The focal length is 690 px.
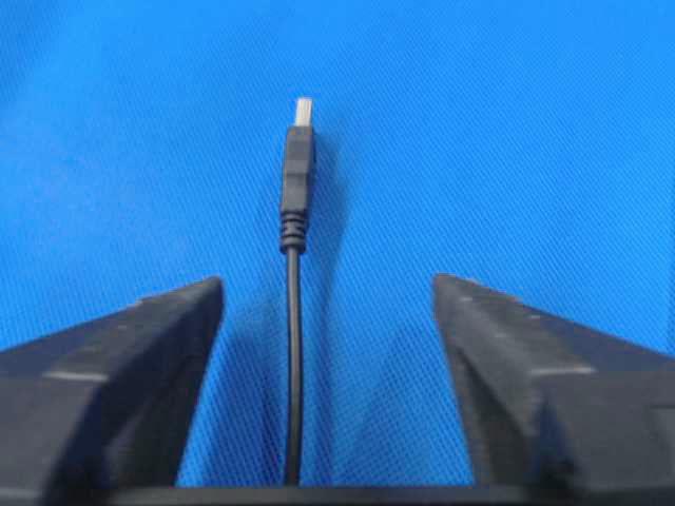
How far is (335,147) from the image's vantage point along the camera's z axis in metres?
0.197

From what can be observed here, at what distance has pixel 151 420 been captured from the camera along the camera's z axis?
124 millimetres

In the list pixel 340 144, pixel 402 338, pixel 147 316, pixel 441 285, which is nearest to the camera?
pixel 147 316

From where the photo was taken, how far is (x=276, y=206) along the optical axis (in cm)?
18.8

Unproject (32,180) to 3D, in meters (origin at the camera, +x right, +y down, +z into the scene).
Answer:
(-0.084, -0.023, 0.191)

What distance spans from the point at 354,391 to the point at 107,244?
0.077 meters

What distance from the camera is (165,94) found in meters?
0.203

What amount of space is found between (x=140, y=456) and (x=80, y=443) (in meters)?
0.037

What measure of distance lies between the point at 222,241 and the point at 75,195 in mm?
44

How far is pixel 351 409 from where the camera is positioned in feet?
0.536

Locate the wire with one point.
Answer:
[293, 349]

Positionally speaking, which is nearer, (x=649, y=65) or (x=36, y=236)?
(x=36, y=236)

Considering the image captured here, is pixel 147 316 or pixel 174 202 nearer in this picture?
pixel 147 316

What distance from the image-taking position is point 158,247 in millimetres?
182

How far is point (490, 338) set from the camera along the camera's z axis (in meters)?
0.111

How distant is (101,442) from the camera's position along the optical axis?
9.1 cm

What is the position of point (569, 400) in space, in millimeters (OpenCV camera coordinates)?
(29, 17, 86)
